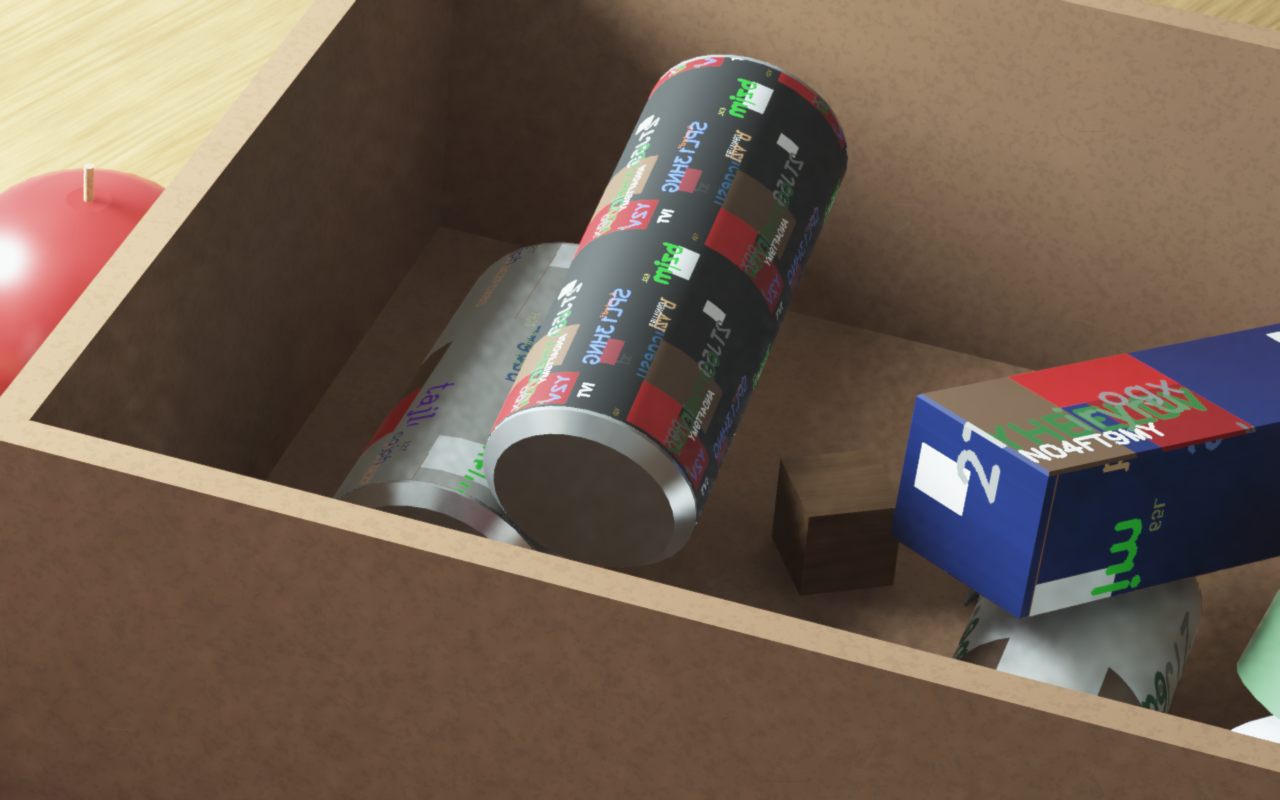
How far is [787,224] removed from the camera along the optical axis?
3.643ft

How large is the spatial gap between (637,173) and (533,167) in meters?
0.17

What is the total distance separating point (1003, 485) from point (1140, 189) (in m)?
0.19

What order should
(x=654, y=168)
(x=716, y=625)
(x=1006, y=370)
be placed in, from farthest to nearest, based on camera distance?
(x=1006, y=370), (x=654, y=168), (x=716, y=625)

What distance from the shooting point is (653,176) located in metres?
1.11

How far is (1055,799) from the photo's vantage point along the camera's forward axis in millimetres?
966

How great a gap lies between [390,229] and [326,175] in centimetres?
7.2

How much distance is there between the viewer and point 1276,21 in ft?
4.71

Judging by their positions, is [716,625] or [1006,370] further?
[1006,370]

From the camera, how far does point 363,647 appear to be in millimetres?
1004

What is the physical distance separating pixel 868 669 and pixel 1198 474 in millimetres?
147

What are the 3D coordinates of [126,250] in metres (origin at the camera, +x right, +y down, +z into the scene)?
(-0.121, -0.035, 1.069)

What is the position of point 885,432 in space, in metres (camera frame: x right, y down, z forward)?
(0.067, 0.009, 1.234)

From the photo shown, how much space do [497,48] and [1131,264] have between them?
7.29 inches

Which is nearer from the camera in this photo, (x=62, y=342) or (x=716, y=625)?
(x=716, y=625)

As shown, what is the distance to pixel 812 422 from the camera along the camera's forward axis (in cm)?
123.5

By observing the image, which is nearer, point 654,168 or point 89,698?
point 89,698

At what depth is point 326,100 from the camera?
1.17 metres

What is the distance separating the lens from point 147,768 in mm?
1045

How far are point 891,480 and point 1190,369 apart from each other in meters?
0.13

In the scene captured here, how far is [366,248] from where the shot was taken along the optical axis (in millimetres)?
1235

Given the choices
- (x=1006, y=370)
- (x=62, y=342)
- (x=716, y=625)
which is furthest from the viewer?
(x=1006, y=370)

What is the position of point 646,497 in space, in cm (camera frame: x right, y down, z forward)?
(0.2, 2.3, 106.0)
